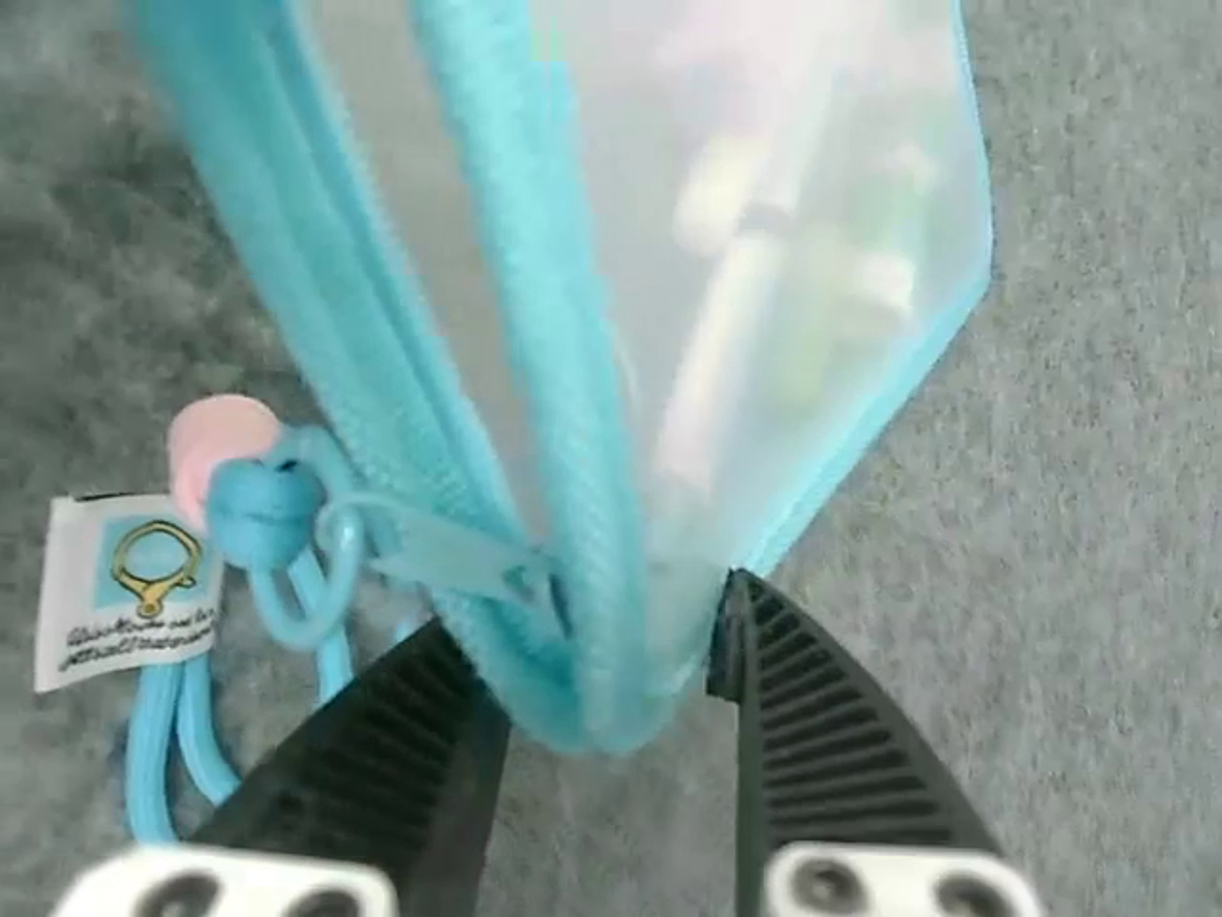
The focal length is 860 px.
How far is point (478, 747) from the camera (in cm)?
9.8
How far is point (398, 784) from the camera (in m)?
0.09
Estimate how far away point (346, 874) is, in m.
0.07
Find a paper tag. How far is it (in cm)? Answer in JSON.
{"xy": [128, 600], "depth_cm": 14.6}
